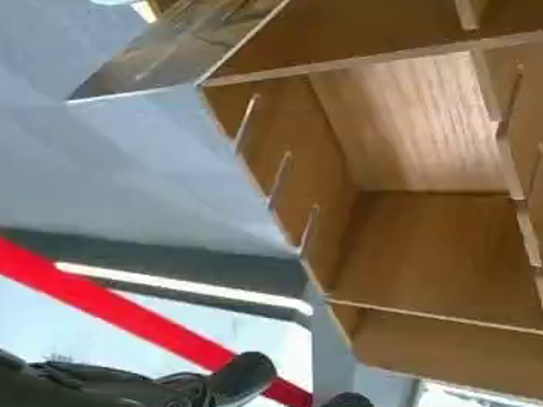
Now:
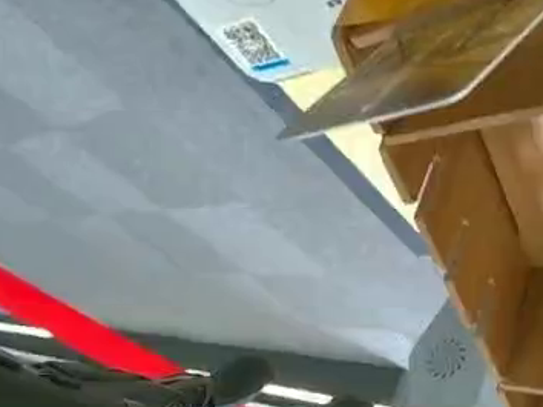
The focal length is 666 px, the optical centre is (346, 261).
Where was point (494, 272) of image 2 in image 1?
[320, 198]
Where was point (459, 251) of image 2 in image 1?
[281, 180]
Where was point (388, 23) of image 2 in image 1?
out of view
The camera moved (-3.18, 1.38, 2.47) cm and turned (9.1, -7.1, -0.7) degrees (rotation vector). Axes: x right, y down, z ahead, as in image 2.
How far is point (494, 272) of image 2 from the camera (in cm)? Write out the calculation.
In image 1: (320, 198)
Lens distortion: small
With the camera's turn undone = (320, 198) rotated by (-9.1, 7.1, 0.7) degrees = (403, 304)
Shift in x = 403 − 494 = -91 px
Pixels from centre = 403 − 346 = 57 px
Depth = (focal length × move right − pixels from centre × move ahead) ÷ shift = (666 × (-3.18) − 57 × 2.47) ÷ (-91) = (-2117.88 − 140.79) ÷ (-91) = -2258.67 ÷ (-91) = 24.8 cm
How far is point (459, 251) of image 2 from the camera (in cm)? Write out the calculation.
In image 1: (281, 180)
Lens distortion: small
With the camera's turn undone = (281, 180) rotated by (-9.1, 7.1, 0.7) degrees = (364, 286)
Shift in x = 364 − 459 = -95 px
Pixels from centre = 364 − 346 = 18 px
Depth = (focal length × move right − pixels from centre × move ahead) ÷ shift = (666 × (-3.18) − 18 × 2.47) ÷ (-95) = (-2117.88 − 44.46) ÷ (-95) = -2162.34 ÷ (-95) = 22.8 cm
